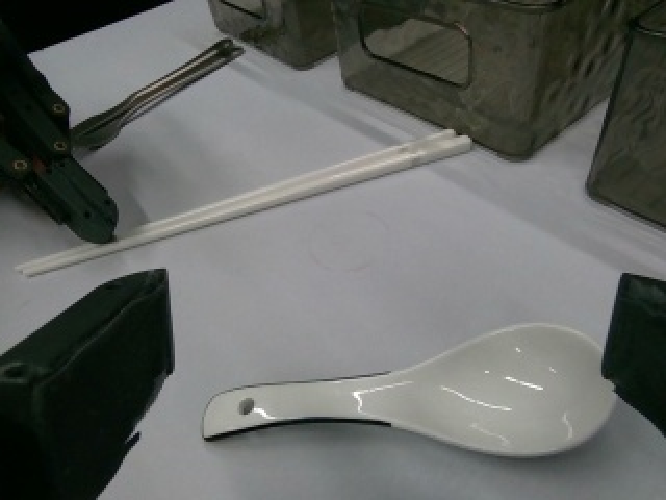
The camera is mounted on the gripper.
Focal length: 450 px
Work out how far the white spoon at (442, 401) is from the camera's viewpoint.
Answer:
147mm
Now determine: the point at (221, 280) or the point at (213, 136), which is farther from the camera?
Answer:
the point at (213, 136)
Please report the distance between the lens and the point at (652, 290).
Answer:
73mm
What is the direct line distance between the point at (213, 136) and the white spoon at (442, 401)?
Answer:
232mm
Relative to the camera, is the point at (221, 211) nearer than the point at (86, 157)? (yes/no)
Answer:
yes
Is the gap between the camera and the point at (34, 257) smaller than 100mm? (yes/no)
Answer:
no
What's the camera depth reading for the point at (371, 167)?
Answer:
245mm
